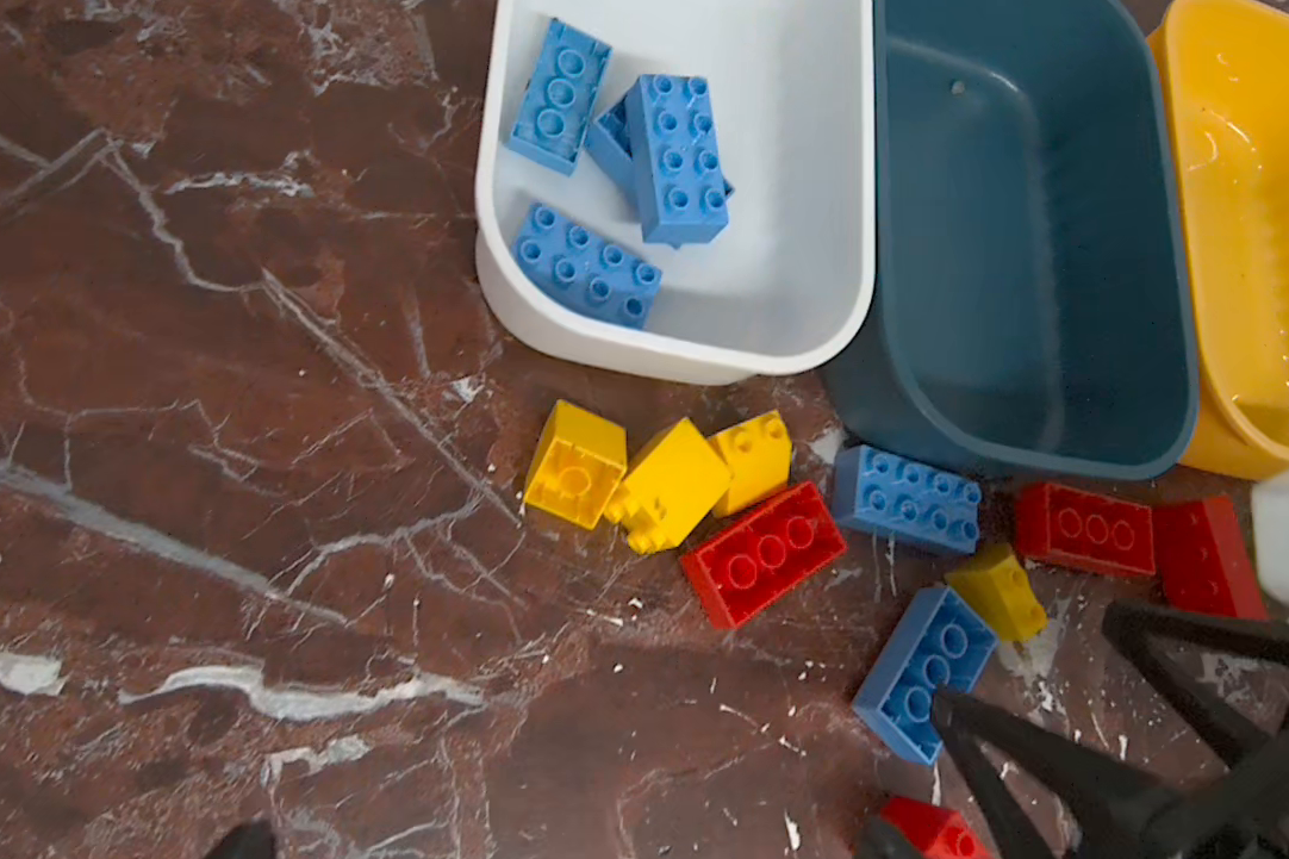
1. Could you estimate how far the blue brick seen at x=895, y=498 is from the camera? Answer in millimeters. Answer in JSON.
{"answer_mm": 357}
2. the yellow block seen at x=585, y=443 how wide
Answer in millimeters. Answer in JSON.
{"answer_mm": 35}
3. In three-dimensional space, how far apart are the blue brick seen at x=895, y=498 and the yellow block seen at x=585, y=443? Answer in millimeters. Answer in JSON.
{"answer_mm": 149}
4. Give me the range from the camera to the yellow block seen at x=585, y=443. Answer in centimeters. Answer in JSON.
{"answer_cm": 31.1}
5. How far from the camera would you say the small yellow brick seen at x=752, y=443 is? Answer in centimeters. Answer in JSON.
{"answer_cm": 32.8}
